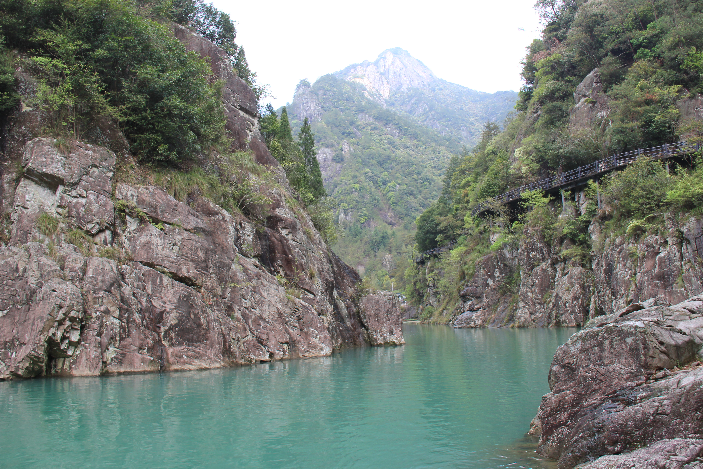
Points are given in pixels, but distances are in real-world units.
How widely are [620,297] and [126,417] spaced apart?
31.4 meters

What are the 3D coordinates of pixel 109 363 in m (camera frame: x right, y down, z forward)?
(-7.51, 3.99, 13.38)

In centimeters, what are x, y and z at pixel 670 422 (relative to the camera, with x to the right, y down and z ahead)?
(391, 231, 529)

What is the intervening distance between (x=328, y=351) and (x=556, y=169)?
34.8 m

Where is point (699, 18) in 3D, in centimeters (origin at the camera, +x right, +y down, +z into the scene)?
(2910, -1804, 3603)

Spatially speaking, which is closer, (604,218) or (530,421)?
(530,421)

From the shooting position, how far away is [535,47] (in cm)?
5909

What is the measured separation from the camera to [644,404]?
574 centimetres

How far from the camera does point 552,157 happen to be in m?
42.4

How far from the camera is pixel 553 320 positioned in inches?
1518

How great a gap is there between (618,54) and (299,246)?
39534mm

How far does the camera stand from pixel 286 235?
75.8ft

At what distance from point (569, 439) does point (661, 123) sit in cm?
3663

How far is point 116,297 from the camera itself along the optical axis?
14.0 meters

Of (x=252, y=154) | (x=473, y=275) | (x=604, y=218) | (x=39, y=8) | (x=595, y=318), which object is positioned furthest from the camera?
(x=473, y=275)

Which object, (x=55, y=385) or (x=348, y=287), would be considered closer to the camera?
(x=55, y=385)

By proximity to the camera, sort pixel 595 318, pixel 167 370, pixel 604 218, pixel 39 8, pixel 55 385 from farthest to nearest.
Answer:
1. pixel 604 218
2. pixel 39 8
3. pixel 167 370
4. pixel 55 385
5. pixel 595 318

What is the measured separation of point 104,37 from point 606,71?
42.3 meters

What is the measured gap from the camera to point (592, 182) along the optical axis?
36844 millimetres

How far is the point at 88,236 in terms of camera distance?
1507cm

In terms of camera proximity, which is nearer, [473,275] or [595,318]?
[595,318]

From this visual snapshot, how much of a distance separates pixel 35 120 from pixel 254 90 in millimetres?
20216

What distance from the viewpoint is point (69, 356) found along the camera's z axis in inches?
513
